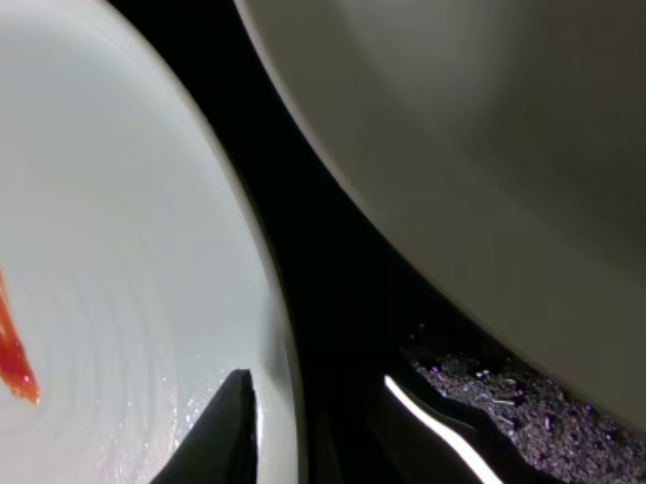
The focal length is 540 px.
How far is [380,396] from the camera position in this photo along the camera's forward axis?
10.6 cm

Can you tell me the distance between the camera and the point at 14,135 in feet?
0.366

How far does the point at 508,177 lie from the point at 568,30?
0.022 metres

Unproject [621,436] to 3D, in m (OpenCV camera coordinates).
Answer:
(0.048, 0.031, 0.092)

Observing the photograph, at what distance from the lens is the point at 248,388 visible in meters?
0.092

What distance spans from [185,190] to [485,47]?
0.189 feet

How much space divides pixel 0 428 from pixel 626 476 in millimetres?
133

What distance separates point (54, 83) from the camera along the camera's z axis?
0.106 meters

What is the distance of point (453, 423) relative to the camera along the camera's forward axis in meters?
0.102

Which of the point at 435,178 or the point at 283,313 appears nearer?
the point at 435,178

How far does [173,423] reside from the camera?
0.372ft

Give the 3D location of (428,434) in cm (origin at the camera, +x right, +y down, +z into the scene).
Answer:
(1.9, 3.6, 10.4)

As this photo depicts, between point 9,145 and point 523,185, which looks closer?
point 523,185

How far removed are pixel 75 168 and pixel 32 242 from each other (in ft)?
0.070

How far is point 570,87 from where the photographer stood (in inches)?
3.09

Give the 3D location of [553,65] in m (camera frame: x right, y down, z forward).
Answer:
(0.032, -0.025, 0.078)

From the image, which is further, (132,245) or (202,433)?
(132,245)

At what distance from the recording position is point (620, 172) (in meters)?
0.079

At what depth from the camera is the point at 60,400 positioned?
0.398 feet

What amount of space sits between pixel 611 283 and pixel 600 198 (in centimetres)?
1.3

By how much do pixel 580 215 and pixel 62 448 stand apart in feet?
0.392
